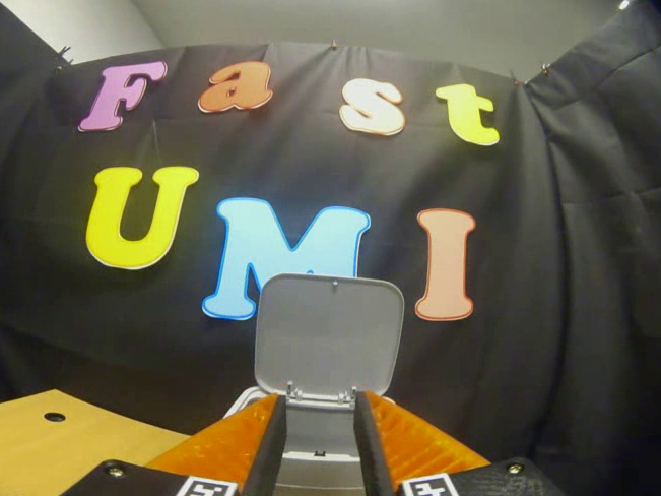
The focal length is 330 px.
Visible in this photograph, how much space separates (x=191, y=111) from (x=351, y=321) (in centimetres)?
77.4

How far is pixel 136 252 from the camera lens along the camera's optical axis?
680 millimetres

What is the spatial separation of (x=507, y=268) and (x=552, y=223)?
24.5cm

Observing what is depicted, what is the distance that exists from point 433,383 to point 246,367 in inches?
17.39

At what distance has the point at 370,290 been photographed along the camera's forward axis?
424 millimetres

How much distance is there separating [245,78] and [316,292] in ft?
2.591

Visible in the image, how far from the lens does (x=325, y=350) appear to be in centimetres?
41.8

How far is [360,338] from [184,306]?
0.451 m

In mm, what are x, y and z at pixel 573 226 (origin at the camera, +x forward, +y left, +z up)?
(741, -698, 77)

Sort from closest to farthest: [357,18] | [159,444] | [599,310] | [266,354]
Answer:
[266,354]
[159,444]
[599,310]
[357,18]

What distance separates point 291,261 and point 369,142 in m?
0.412

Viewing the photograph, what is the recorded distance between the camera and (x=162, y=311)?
2.181 feet

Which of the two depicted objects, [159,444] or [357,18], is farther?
[357,18]

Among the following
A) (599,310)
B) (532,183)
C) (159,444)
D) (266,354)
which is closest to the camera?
(266,354)

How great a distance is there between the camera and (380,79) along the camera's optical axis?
0.894 meters

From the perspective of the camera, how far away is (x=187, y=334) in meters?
0.661

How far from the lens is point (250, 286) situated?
2.266 ft

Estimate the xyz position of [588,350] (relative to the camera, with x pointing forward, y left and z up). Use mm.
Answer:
(603, -673, -293)

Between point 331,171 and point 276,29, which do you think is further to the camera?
point 276,29

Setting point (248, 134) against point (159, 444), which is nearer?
point (159, 444)

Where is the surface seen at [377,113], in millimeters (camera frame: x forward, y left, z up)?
(852, -134, 437)

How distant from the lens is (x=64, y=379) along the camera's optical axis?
1.897 ft

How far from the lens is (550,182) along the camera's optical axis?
835 mm
